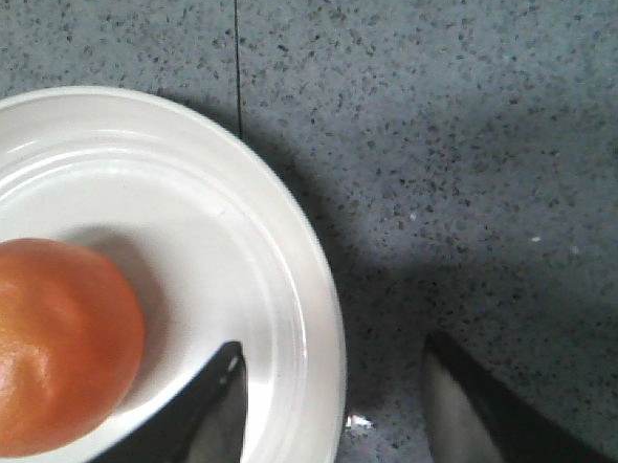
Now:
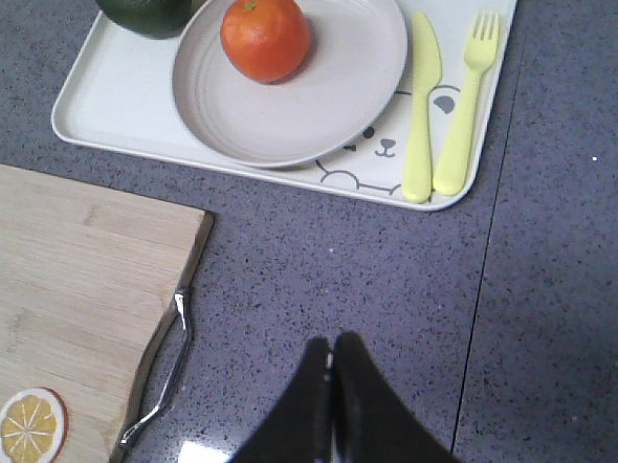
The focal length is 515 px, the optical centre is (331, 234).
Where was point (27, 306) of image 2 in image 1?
out of view
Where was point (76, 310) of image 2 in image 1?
out of view
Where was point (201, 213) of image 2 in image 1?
out of view
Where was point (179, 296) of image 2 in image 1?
out of view
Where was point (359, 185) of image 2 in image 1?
out of view
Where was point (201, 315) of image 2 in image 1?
out of view
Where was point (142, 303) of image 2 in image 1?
out of view
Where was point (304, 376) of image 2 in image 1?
on the gripper
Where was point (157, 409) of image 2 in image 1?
out of view
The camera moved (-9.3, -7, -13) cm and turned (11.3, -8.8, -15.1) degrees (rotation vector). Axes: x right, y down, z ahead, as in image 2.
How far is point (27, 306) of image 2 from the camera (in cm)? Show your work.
Match in image 1: out of view, so can't triangulate
Estimated depth ≈ 40.4 cm
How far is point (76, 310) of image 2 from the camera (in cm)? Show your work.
Match in image 1: out of view, so can't triangulate
Estimated depth ≈ 39.4 cm
